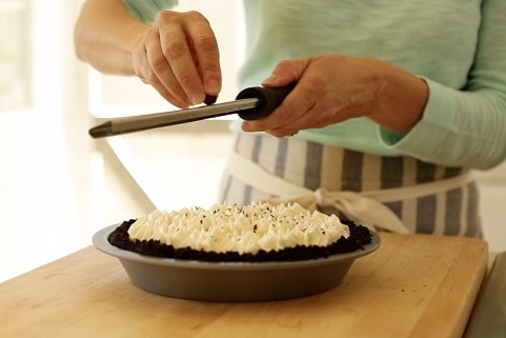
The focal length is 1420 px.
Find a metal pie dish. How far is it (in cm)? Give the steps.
Position in the image: (231, 275)
Edges: (93, 243), (375, 250)
Apparent size = sqrt((375 - 93)**2 + (250 - 243)**2) = 282 px
True size ~ 25.7 cm
Depth = focal length * true size / apparent size = 1420 * 25.7 / 282 = 129.4 cm
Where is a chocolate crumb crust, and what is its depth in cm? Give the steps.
Position in the image: (237, 257)
Edges: (108, 240), (369, 242)
Apparent size = sqrt((369 - 108)**2 + (242 - 240)**2) = 261 px
True size ~ 23.9 cm
Depth = focal length * true size / apparent size = 1420 * 23.9 / 261 = 130.0 cm
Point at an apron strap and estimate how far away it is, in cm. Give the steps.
Position in the image: (342, 199)
Edges: (228, 172), (470, 180)
Apparent size = sqrt((470 - 228)**2 + (180 - 172)**2) = 242 px
True size ~ 28.4 cm
Depth = focal length * true size / apparent size = 1420 * 28.4 / 242 = 166.6 cm
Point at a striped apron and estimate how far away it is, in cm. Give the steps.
Position in the image: (353, 184)
Edges: (227, 161), (478, 207)
Apparent size = sqrt((478 - 227)**2 + (207 - 161)**2) = 255 px
True size ~ 30.6 cm
Depth = focal length * true size / apparent size = 1420 * 30.6 / 255 = 170.4 cm
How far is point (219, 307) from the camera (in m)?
1.287
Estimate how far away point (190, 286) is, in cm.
129.6
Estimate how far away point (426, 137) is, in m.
1.583
